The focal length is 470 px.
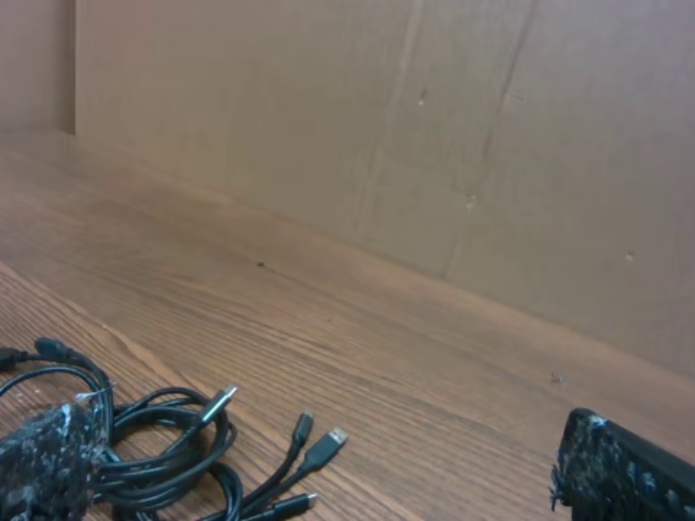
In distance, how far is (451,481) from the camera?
336 mm

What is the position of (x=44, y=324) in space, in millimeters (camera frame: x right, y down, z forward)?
(-263, 56, 398)

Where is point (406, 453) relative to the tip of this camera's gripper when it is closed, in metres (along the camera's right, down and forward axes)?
(0.046, 0.110, 0.256)

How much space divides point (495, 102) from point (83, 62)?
2.616ft

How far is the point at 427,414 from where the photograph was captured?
1.295 ft

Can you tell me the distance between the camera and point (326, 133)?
690 millimetres

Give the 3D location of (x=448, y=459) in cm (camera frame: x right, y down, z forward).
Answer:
(7.5, 14.9, 35.4)

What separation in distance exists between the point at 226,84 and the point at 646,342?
694 millimetres

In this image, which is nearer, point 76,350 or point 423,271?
point 76,350

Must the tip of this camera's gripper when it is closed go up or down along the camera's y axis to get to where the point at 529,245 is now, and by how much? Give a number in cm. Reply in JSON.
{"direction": "up", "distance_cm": 5.3}

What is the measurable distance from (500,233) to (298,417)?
0.373 metres

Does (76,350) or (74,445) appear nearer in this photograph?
(74,445)

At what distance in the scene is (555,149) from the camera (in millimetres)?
554

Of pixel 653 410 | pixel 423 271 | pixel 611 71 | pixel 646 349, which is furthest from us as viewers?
pixel 423 271

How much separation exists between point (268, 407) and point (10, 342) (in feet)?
0.712

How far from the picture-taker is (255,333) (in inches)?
17.78

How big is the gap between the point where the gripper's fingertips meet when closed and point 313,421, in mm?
282

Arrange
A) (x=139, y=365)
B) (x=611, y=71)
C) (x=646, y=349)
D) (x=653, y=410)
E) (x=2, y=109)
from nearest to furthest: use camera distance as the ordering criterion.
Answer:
1. (x=139, y=365)
2. (x=653, y=410)
3. (x=611, y=71)
4. (x=646, y=349)
5. (x=2, y=109)

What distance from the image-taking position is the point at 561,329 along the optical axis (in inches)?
23.19

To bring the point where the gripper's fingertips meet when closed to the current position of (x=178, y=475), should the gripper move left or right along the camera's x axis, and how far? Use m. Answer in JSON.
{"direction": "left", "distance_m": 0.095}

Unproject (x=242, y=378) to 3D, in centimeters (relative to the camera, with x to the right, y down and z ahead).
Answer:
(-8.8, 9.8, 39.0)

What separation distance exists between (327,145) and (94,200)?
1.145 ft

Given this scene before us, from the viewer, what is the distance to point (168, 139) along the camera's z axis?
2.764 ft

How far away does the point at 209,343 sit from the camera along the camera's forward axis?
42.1 cm

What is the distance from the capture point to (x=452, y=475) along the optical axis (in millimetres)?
340

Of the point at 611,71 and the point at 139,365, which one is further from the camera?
the point at 611,71

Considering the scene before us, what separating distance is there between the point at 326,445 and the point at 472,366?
20.1 cm
